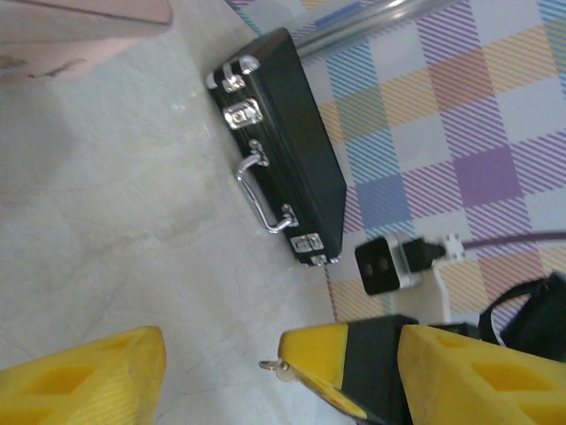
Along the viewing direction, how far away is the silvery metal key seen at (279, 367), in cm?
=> 20.1 centimeters
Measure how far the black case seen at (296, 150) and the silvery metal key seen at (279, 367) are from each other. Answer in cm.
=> 28.1 centimeters
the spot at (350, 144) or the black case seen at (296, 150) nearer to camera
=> the black case seen at (296, 150)
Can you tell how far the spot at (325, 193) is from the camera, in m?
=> 0.498 meters
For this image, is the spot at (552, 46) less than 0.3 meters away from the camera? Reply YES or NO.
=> NO
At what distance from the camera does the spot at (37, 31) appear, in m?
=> 0.141 meters
